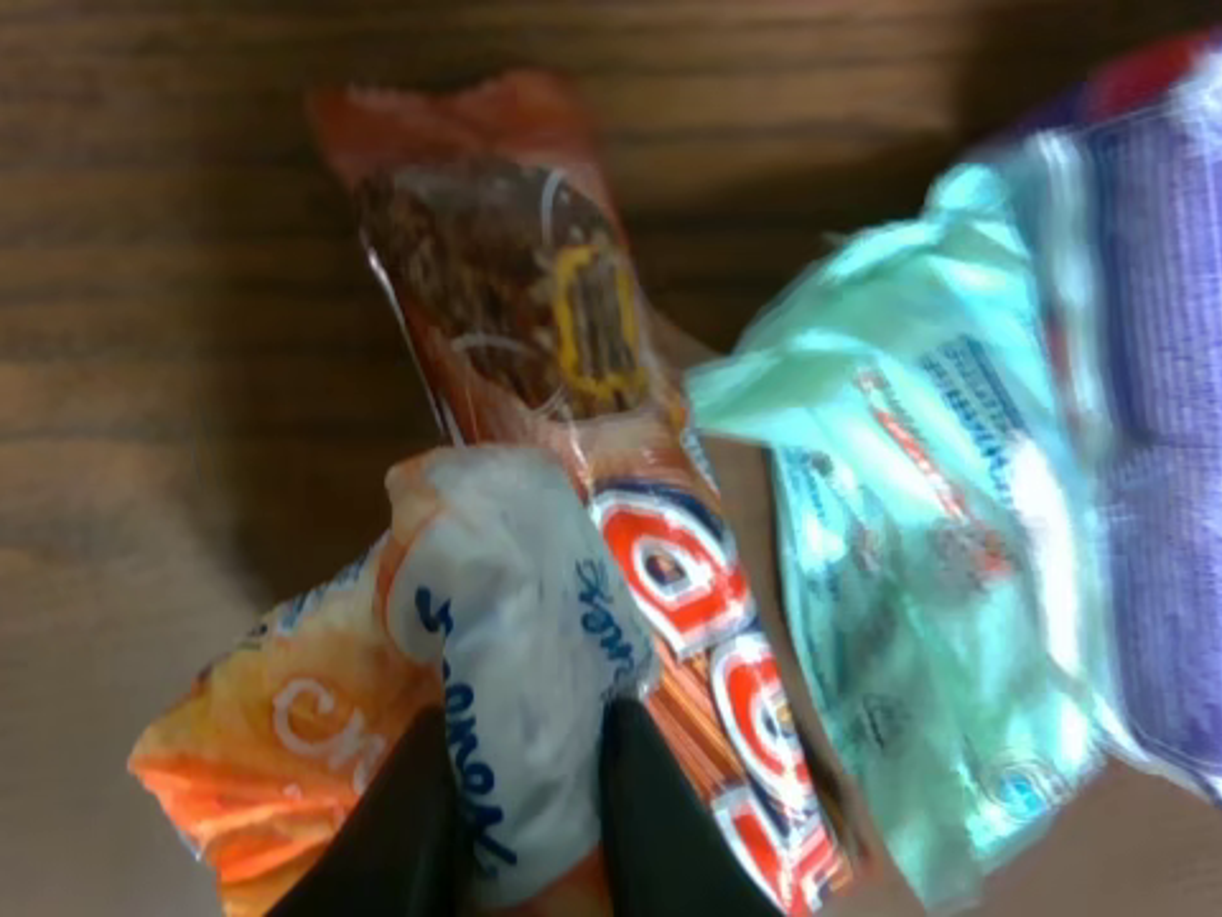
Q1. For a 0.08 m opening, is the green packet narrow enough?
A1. Yes

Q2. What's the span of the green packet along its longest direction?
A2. It measures roughly 0.095 m.

